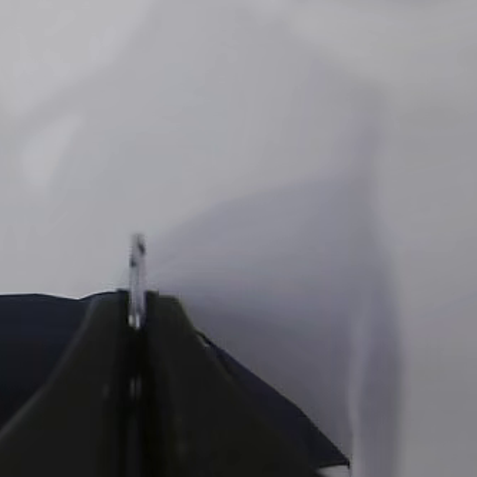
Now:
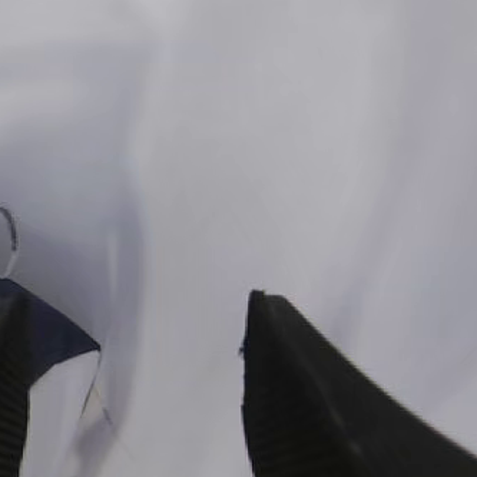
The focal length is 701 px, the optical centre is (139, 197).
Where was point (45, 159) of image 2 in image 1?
[255, 251]
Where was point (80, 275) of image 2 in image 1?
[303, 380]
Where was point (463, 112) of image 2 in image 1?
out of view
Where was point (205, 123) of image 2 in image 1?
[439, 205]
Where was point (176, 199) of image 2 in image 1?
[412, 292]
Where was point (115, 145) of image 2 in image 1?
[333, 233]
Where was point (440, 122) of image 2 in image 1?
out of view
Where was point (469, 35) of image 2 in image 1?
out of view
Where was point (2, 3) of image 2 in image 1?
[202, 93]
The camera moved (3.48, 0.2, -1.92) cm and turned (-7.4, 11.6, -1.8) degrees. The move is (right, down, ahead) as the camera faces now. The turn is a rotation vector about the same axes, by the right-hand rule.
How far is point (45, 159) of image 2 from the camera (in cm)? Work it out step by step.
Match in image 1: (255, 251)
Lens distortion: small
With the camera's turn undone = (255, 251) rotated by (7.4, -11.6, 1.8) degrees = (111, 161)
Parallax in x = 111 − 45 = 66 px
Pixels from centre = 111 − 139 = -28 px
Depth = (focal length × move right − pixels from centre × move ahead) / parallax = (701 × 3.48 − (-28) × (-1.92)) / 66 = (2439.48 − 53.76) / 66 = 2385.72 / 66 = 36.1 cm
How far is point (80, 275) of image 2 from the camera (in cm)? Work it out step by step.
Match in image 1: (303, 380)
Lens distortion: small
With the camera's turn undone = (303, 380) rotated by (7.4, -11.6, 1.8) degrees = (152, 285)
Parallax in x = 152 − 80 = 72 px
Pixels from centre = 152 − 139 = 13 px
Depth = (focal length × move right − pixels from centre × move ahead) / parallax = (701 × 3.48 − 13 × (-1.92)) / 72 = (2439.48 − (-24.96)) / 72 = 2464.44 / 72 = 34.2 cm
